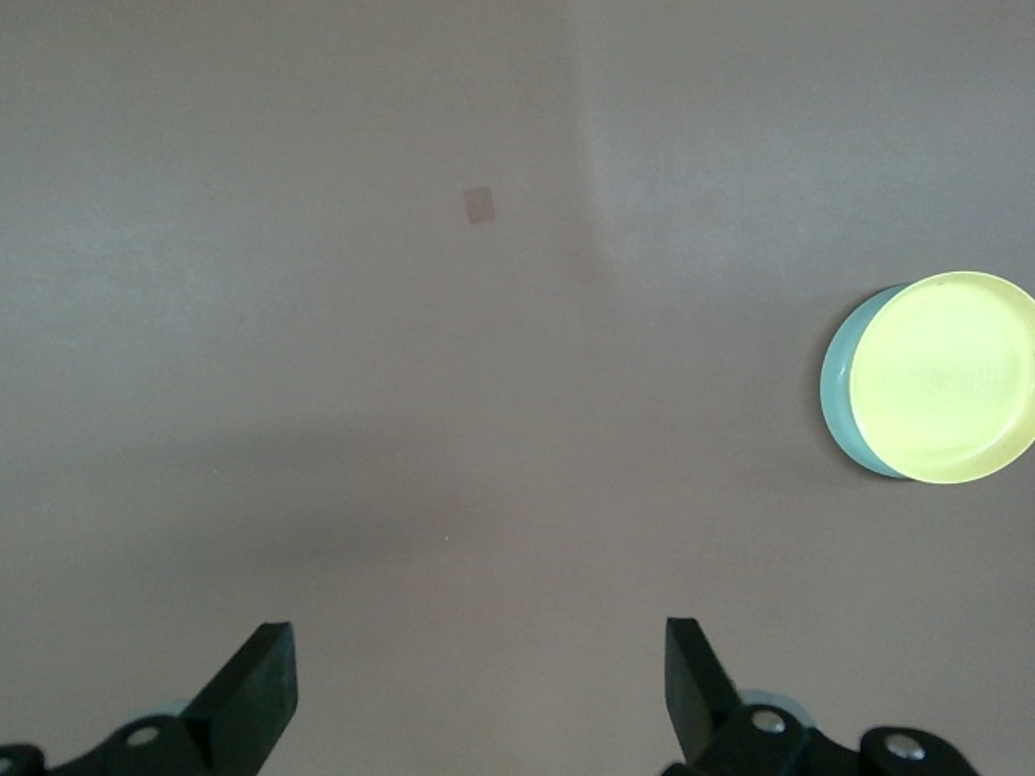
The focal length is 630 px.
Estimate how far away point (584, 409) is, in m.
0.572
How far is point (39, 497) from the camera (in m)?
0.578
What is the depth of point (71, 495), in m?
0.578
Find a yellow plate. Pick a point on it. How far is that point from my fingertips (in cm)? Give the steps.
Where the fingertips would meet: at (483, 631), depth ≈ 16.4 cm
Yellow plate: at (943, 364), depth ≈ 55.6 cm
Ahead = object depth - fingertip depth = 55.6 - 16.4 = 39.2 cm
Right of the fingertips ≈ 38.7 cm
Down from the fingertips ≈ -8.9 cm
Total distance = √(ahead² + right² + down²) = √(39.2² + 38.7² + (-8.9)²) = 55.8 cm
